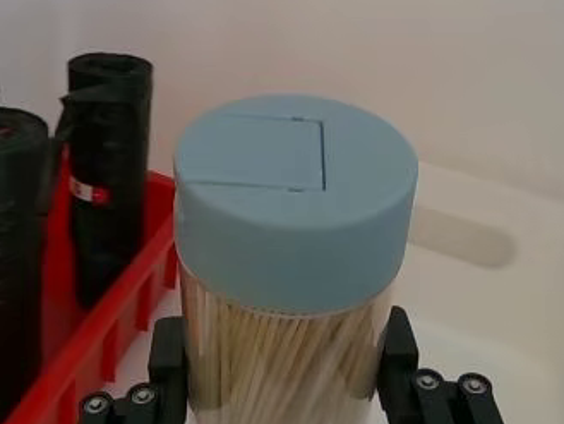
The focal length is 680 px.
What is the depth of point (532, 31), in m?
0.44
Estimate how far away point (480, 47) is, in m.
0.45
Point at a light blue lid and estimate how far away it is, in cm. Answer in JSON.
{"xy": [295, 186], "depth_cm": 11.7}
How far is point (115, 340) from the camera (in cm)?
36.0
